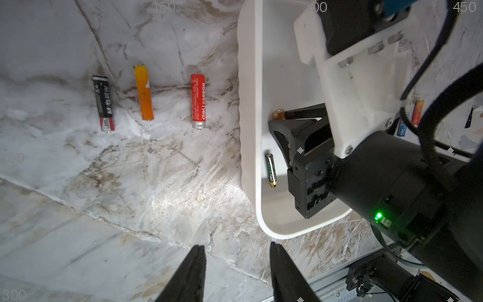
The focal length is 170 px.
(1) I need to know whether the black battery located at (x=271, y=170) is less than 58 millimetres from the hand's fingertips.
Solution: no
